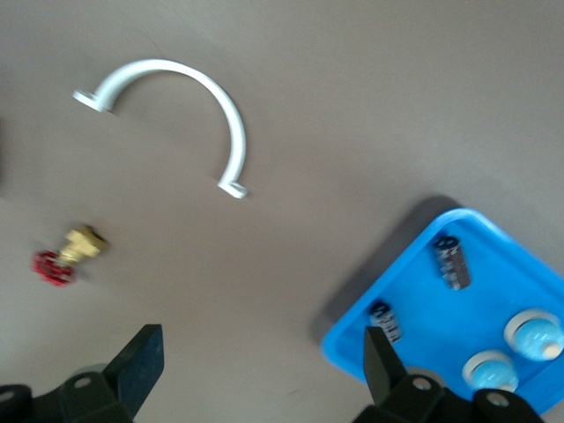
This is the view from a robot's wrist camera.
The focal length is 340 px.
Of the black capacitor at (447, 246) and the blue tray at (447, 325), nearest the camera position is the black capacitor.
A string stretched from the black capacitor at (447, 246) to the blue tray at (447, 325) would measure 13.8 centimetres.
